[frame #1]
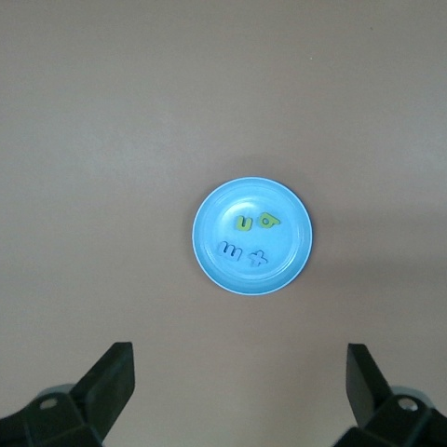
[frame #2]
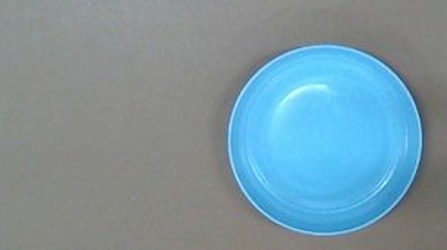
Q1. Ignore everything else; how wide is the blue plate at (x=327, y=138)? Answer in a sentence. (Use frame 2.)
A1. The blue plate at (x=327, y=138) is roughly 0.202 meters across.

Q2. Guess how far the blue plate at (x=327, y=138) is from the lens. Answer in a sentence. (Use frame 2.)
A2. The camera depth at the blue plate at (x=327, y=138) is 0.607 meters.

